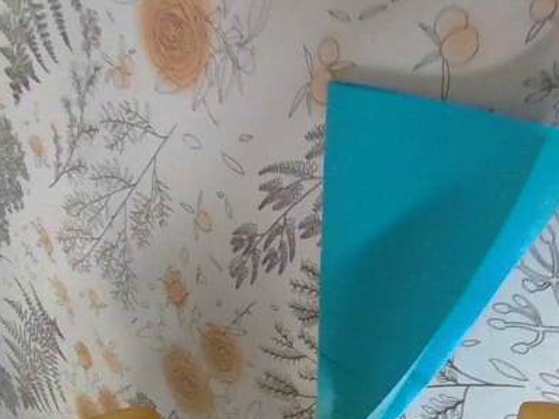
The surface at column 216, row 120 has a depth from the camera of 21.5 cm.
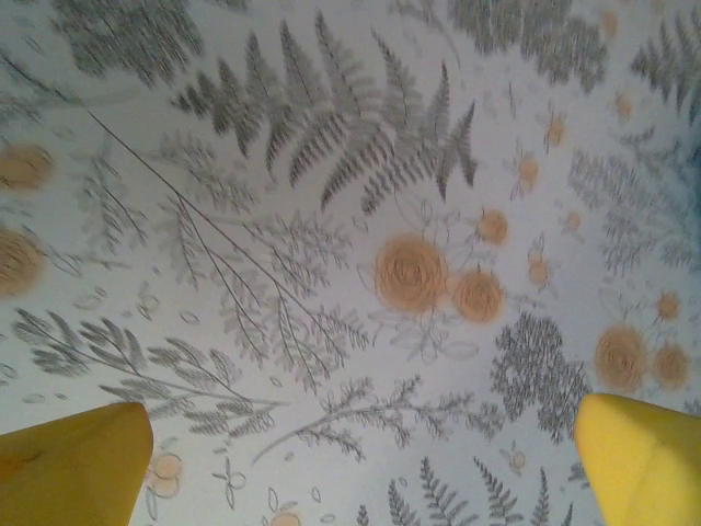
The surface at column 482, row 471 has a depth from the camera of 22.0 cm.
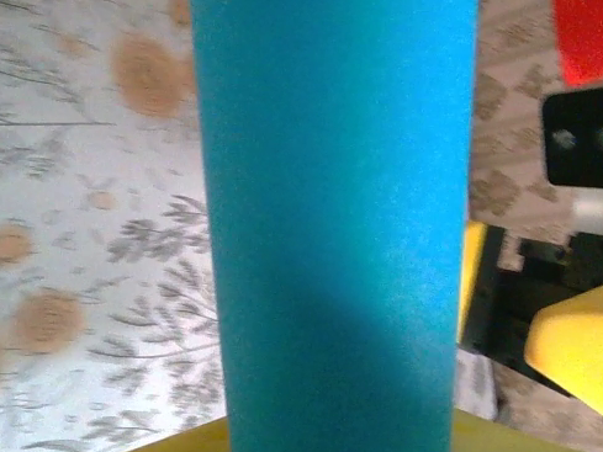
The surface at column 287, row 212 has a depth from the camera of 4.4 cm.
